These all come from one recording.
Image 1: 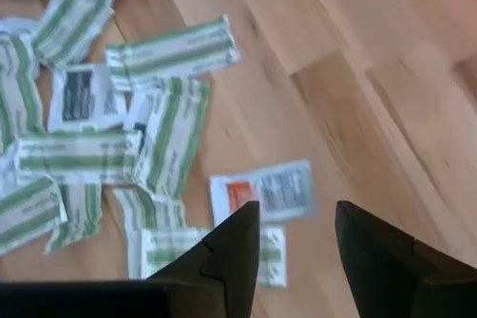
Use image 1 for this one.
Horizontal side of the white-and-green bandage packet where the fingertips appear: right
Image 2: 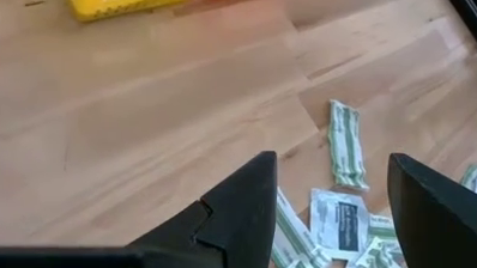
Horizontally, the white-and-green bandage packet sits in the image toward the right.
